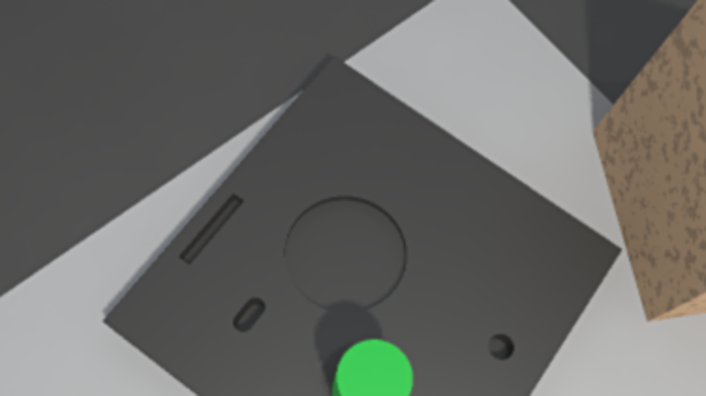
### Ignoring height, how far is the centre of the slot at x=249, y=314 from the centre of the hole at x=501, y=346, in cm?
roughly 9.1 cm

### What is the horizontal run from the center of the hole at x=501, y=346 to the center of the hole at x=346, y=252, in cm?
roughly 6.6 cm

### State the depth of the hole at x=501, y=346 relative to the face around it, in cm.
roughly 1.0 cm

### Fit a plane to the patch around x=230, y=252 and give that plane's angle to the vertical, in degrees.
roughly 90 deg

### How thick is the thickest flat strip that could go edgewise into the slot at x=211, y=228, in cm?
roughly 0.5 cm

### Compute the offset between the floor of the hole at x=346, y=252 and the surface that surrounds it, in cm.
roughly 0.4 cm

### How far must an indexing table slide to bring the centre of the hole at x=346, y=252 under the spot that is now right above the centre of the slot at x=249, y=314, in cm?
roughly 4.2 cm

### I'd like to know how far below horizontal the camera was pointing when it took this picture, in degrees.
roughly 68 deg

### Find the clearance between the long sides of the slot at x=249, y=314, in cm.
roughly 0.7 cm

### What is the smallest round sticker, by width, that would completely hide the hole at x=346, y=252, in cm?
roughly 4.6 cm

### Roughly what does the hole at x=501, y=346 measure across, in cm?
roughly 1.0 cm

